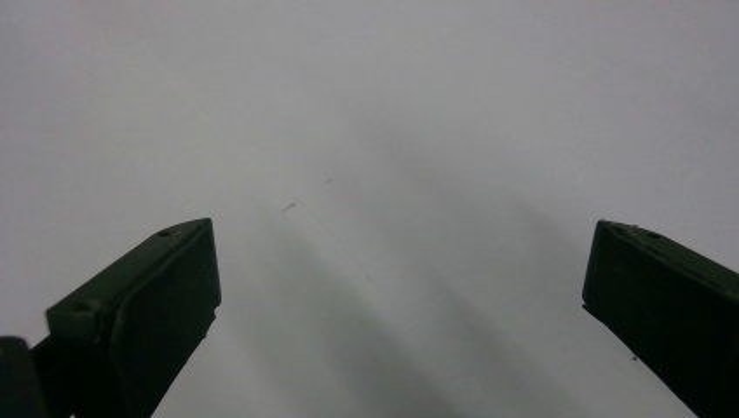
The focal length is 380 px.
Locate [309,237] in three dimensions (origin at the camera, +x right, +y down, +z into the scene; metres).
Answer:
(-0.023, 0.011, 0.148)

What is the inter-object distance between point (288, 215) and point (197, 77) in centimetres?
8.7

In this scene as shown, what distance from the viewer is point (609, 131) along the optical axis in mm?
161

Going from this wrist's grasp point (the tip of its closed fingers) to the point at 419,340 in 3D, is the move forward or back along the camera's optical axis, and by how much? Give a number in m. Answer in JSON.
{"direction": "forward", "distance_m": 0.021}

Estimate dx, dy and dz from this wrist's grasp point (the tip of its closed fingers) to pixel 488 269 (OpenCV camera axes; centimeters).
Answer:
(3.6, 1.6, 2.9)

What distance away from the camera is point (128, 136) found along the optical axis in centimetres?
16.9

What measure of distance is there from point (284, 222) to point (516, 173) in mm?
96

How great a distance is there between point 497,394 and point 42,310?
6.59 inches

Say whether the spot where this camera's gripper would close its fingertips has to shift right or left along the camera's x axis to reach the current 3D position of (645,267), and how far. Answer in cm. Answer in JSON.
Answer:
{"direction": "right", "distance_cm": 4.5}

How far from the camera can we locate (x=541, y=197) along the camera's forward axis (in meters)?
0.151

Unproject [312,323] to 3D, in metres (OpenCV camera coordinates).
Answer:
(-0.020, 0.041, 0.137)

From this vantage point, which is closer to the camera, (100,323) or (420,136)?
(100,323)

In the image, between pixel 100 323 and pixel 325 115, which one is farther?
pixel 325 115

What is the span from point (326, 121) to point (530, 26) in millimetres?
110

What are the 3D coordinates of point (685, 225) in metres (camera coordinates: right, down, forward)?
(0.122, 0.007, 0.144)

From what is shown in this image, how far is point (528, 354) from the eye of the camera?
130mm

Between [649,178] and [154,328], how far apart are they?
0.579 ft

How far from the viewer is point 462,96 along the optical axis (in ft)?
0.558

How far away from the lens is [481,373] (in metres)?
0.128

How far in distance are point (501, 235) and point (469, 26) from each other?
0.352ft

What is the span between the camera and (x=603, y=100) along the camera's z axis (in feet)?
0.546

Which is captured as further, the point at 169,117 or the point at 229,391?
the point at 169,117

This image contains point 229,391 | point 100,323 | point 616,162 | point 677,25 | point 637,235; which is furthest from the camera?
point 677,25

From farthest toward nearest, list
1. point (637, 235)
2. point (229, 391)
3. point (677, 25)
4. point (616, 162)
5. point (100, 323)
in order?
1. point (677, 25)
2. point (616, 162)
3. point (229, 391)
4. point (637, 235)
5. point (100, 323)

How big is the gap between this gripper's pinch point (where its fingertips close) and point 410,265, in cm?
3.5

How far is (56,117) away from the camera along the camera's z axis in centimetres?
17.5

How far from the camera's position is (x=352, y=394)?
128 mm
